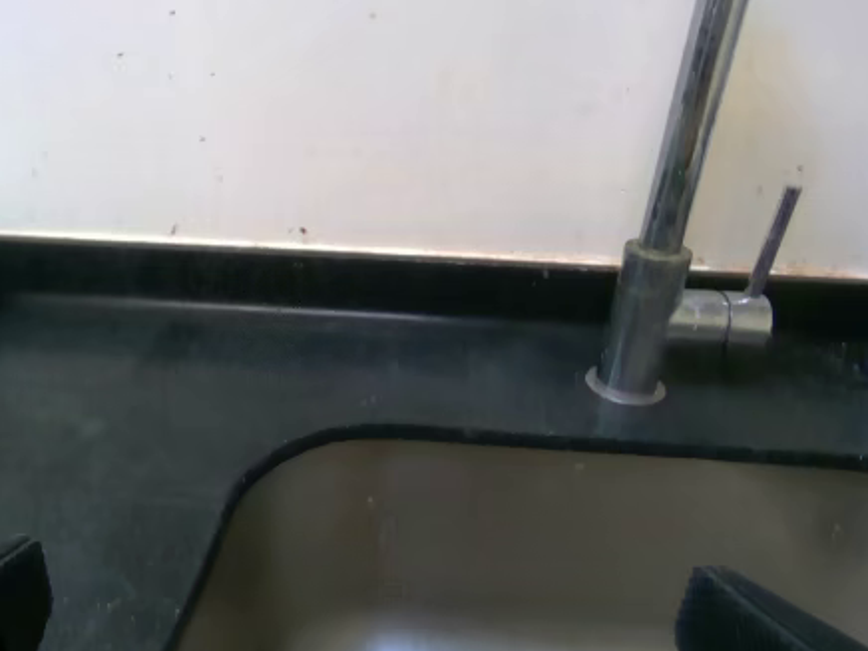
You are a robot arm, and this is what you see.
- If the gripper moves 70 cm in the direction it points, is it still short of the tap at (681, 192), or not? Answer yes or no.
- No
- How far should you strafe to line up with the tap at (681, 192)? In cm, please. Tell me briefly.
- Probably 17.1 cm to the right.
